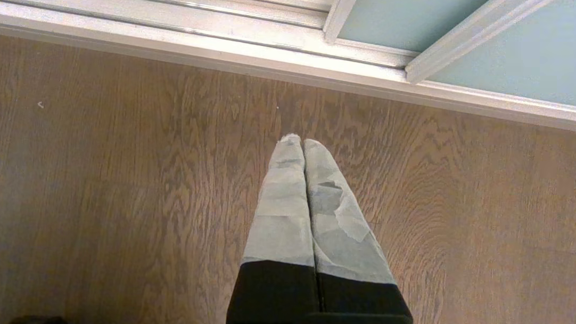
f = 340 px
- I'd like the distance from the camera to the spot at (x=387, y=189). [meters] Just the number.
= 0.639
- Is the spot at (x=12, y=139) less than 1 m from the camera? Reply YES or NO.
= YES
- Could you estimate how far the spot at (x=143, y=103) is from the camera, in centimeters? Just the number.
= 59.8
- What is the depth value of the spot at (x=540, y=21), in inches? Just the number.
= 13.3
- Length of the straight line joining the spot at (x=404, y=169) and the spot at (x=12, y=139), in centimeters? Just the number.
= 70.9
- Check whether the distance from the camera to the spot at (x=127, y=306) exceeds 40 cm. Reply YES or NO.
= YES
